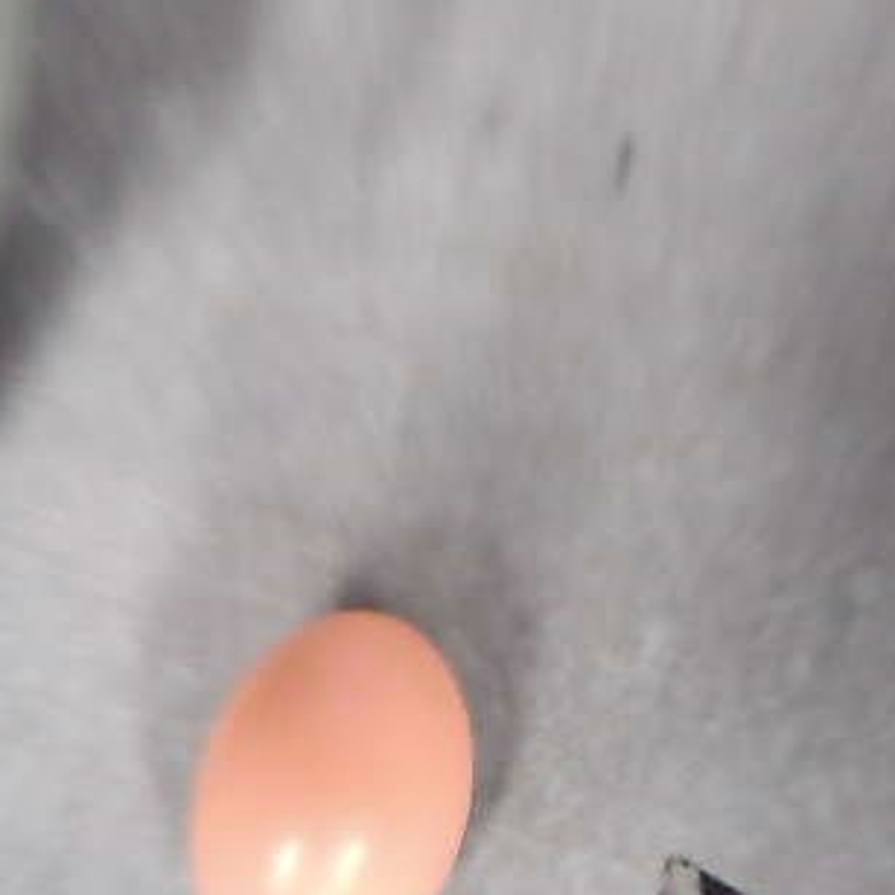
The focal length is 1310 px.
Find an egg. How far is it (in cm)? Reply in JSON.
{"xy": [330, 797], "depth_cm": 18.9}
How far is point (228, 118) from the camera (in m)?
0.246
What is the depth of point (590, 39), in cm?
23.6
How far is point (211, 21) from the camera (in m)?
0.249
